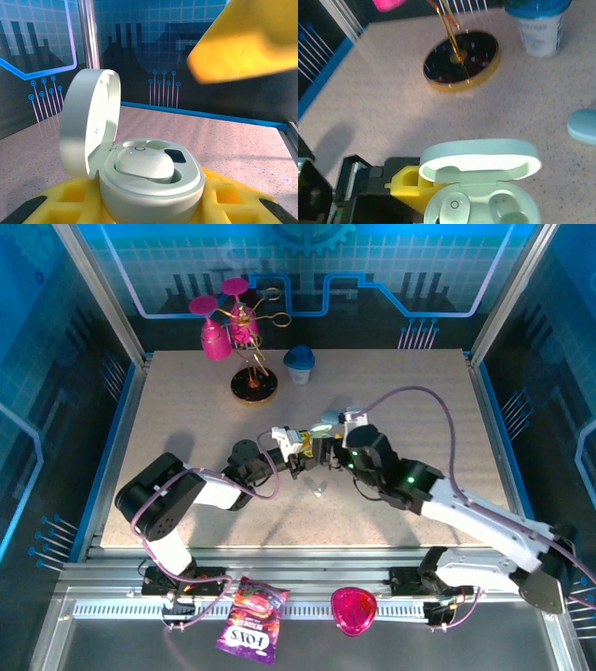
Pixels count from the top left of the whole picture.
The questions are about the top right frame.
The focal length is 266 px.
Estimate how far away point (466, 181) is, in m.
0.15
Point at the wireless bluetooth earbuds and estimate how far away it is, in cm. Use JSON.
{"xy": [454, 214], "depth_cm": 13.6}
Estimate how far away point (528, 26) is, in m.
0.41
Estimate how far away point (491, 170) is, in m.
0.15
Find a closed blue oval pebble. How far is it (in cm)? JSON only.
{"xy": [593, 126], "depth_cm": 33.3}
